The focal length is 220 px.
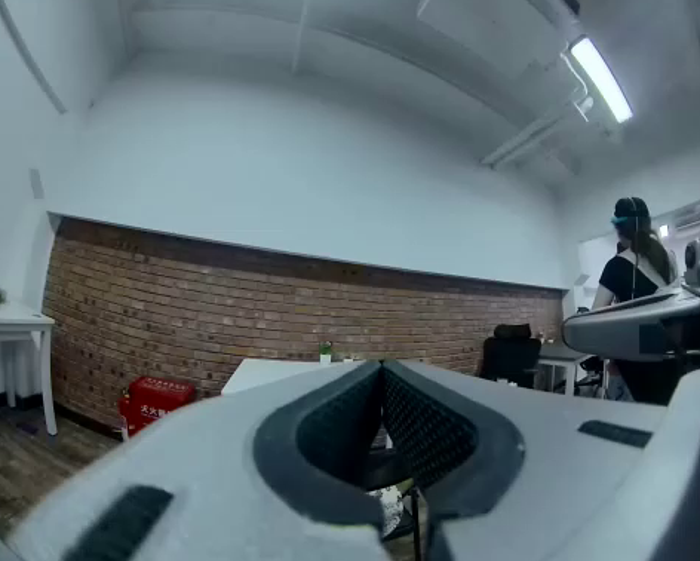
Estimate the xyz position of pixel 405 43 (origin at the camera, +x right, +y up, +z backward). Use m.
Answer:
(0.424, 2.041, -1.270)

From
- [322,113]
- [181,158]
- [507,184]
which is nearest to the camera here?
[181,158]

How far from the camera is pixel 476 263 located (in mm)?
1835

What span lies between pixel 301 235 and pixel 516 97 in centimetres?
266.3

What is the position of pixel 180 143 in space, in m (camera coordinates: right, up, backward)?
(-1.231, 0.911, -1.223)

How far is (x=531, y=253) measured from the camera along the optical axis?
2.150 m

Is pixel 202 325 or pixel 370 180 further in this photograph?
pixel 370 180

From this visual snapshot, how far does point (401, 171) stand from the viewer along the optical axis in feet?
5.640

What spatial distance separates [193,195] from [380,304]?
58.39 inches

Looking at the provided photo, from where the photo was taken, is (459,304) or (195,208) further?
(459,304)

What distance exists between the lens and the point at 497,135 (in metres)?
2.050

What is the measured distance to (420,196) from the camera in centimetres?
174.1

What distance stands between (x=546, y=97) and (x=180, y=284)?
3.786m

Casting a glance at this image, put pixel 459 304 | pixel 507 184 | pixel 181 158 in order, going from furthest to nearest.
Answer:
1. pixel 507 184
2. pixel 459 304
3. pixel 181 158

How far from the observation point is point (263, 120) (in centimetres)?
141.5

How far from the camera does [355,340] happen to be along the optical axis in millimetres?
1577

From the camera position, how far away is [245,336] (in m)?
1.380

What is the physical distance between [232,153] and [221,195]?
0.327 m

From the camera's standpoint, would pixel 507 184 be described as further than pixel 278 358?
Yes

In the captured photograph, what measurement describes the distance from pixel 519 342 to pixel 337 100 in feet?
8.887

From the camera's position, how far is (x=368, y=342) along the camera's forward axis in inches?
63.08

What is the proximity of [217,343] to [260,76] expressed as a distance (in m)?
2.144

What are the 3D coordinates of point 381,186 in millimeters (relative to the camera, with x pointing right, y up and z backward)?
(242, 739, -1642)
